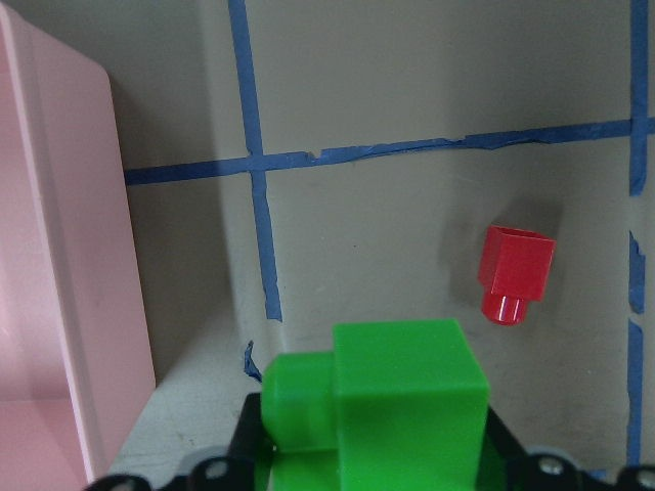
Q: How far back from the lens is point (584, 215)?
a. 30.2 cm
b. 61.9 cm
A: a. 30.2 cm
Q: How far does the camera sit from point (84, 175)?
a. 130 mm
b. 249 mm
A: b. 249 mm
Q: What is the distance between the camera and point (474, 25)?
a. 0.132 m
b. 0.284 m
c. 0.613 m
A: b. 0.284 m
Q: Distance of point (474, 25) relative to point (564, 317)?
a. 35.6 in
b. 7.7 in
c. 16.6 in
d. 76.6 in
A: b. 7.7 in
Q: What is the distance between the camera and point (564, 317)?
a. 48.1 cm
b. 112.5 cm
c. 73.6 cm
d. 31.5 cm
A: d. 31.5 cm
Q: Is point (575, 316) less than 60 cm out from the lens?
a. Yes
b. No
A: a. Yes
